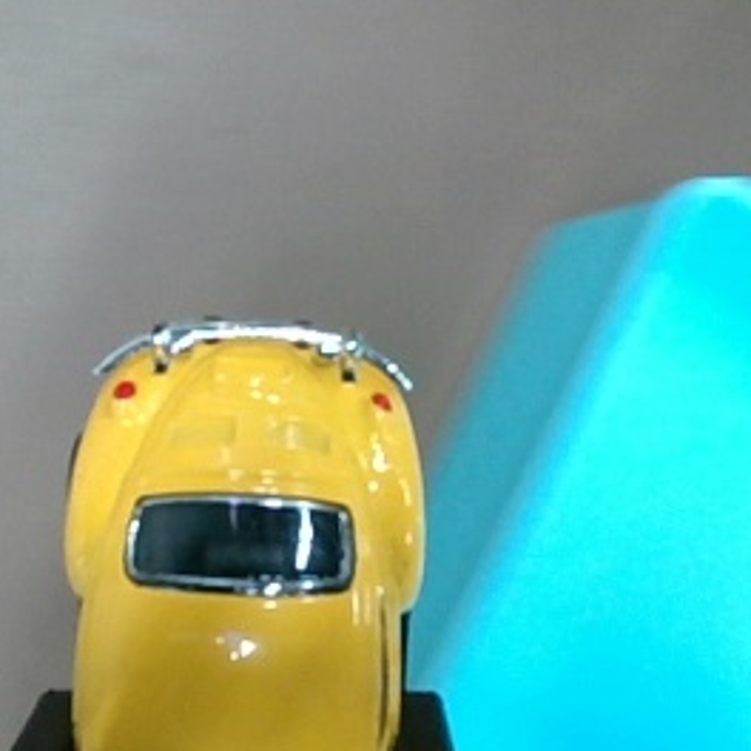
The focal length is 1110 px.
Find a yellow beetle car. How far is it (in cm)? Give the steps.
Location: (246, 510)
Opposite edges: (77, 662), (398, 670)
Size in pixels = sqrt((398 - 77)**2 + (670 - 662)**2) = 321 px
Actual size ~ 3.9 cm
Depth = focal length * actual size / size in pixels = 1110 * 3.9 / 321 = 13.5 cm
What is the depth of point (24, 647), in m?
0.347
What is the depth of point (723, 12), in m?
0.365
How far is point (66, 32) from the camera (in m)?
0.332
